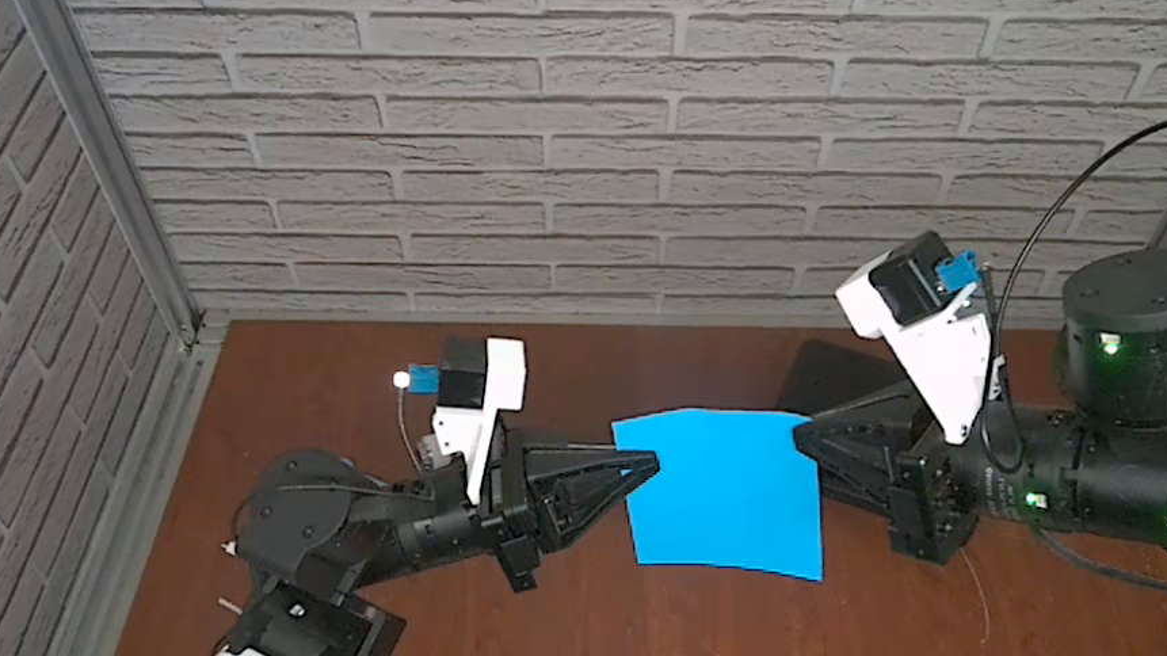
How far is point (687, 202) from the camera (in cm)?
113.4
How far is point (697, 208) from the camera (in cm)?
114.5
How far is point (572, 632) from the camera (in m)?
0.969
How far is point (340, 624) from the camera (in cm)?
57.3
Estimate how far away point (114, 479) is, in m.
1.120
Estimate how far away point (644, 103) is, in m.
1.038
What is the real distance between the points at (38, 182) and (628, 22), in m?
0.597
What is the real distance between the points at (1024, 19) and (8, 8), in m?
0.967
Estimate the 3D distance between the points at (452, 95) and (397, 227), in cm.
19.2
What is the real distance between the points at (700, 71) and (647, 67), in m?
0.054
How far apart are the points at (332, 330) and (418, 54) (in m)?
0.380
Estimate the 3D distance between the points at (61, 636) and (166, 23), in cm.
62.6
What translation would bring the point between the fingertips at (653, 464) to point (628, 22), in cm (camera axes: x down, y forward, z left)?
-41.7, 38.0, 0.6
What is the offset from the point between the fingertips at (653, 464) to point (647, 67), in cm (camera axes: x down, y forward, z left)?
-38.7, 41.8, -1.4
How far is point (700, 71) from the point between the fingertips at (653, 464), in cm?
57.2
